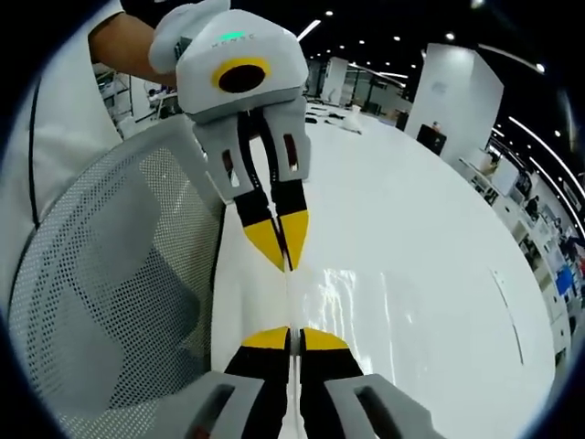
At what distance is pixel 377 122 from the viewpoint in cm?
124.3

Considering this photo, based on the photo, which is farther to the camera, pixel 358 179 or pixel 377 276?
pixel 358 179

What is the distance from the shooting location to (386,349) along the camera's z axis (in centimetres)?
16.8

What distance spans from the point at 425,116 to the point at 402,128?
1.741 feet

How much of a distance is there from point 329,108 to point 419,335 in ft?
5.055

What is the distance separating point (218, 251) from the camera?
255 mm

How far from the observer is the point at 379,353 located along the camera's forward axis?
0.165 metres

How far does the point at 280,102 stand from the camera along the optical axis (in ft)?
0.337

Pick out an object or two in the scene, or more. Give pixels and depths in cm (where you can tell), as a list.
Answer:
- white glossy table (439, 219): 37.3 cm
- shiny wrinkled film (343, 290)

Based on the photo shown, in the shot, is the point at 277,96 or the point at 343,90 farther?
the point at 343,90

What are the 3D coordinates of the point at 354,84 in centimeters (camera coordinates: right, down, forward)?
(168.9, -415.8, 400.4)

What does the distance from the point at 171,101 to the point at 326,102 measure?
3.972 meters

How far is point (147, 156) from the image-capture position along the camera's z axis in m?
0.177

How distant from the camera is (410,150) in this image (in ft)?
2.647

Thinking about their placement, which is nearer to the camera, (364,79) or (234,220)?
(234,220)

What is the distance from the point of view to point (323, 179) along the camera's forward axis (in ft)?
1.286

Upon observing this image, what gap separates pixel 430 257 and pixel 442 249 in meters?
0.060

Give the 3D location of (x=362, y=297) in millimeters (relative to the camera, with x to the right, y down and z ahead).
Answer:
(83, 78, 214)
